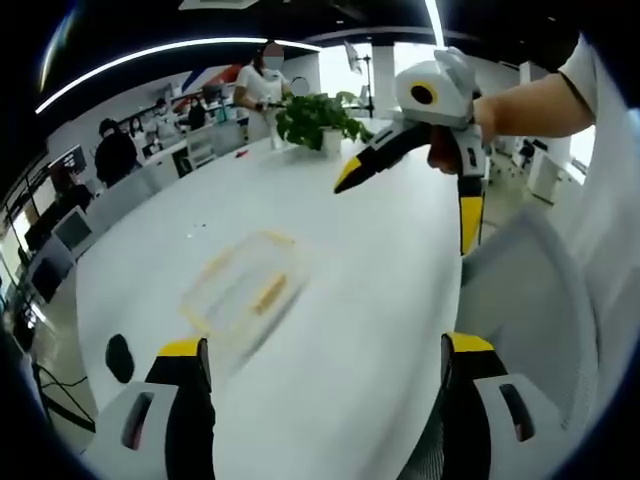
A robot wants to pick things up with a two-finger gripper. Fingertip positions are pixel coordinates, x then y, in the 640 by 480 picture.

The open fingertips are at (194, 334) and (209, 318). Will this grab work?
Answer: Yes

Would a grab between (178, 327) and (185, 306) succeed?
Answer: No

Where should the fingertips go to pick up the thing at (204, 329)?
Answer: [[189, 328], [203, 313]]

